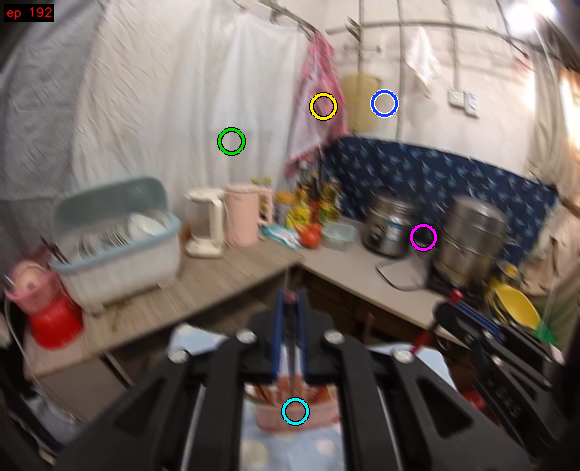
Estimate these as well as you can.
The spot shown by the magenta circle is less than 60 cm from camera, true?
No.

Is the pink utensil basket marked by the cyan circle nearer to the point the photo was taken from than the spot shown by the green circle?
Yes.

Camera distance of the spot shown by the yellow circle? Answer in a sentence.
The spot shown by the yellow circle is at a depth of 108.8 cm.

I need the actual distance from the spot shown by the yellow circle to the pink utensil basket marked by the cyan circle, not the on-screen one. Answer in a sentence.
The estimated distance from the pink utensil basket marked by the cyan circle to the spot shown by the yellow circle is 129.9 cm.

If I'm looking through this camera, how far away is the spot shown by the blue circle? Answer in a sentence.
Looking through the camera, the spot shown by the blue circle is about 108.3 cm away.

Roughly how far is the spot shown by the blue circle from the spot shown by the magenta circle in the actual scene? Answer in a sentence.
The Euclidean distance from the spot shown by the blue circle to the spot shown by the magenta circle measures 82.6 cm.

